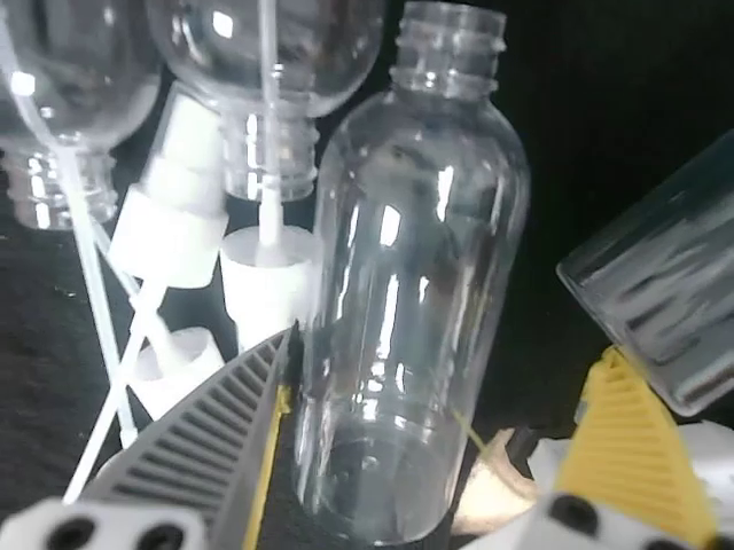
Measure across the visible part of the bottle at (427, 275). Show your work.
Actual size ~ 3.9 cm
Edges: (323, 257), (504, 290)
Size in pixels = sqrt((504 - 323)**2 + (290 - 257)**2) = 184 px
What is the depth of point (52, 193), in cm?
10.8
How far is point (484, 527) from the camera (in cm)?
16.9
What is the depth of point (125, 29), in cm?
9.8
